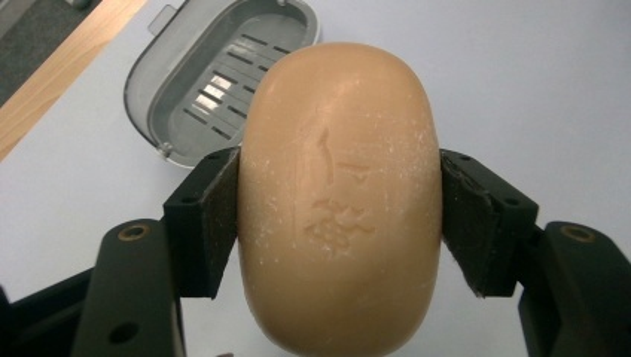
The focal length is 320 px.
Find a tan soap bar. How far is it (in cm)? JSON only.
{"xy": [340, 200], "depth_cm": 8.2}
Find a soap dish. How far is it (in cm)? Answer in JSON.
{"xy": [200, 69], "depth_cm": 21.9}
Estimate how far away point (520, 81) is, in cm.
22.2
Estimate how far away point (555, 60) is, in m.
0.22
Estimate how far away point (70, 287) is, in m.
0.07
